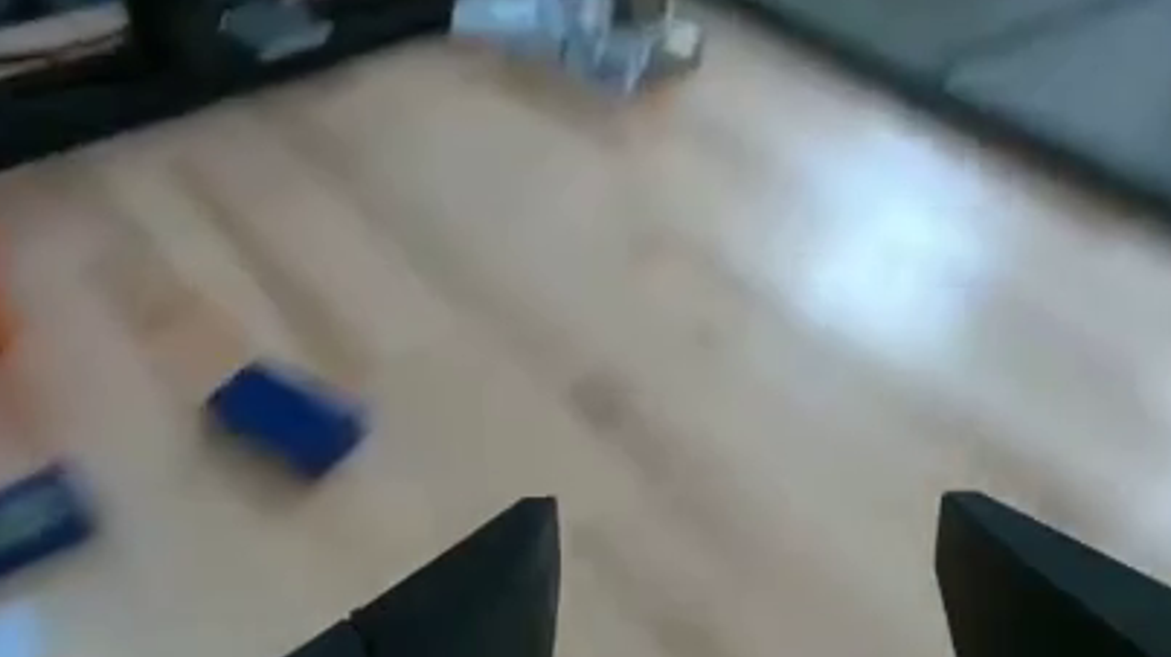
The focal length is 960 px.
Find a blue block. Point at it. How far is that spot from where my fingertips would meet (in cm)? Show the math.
Where the fingertips would meet: pixel (772, 550), depth ≈ 10.9 cm
Blue block: pixel (286, 417), depth ≈ 39.9 cm
Ahead = object depth − fingertip depth = 39.9 − 10.9 = 29.0 cm
Right of the fingertips ≈ -17.6 cm
Down from the fingertips ≈ -0.6 cm
Total distance = √(ahead² + right² + down²) = √(29.0² + (-17.6)² + (-0.6)²) = 33.9 cm
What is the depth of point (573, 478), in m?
0.416
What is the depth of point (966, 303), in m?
0.517
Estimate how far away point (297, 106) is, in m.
0.609
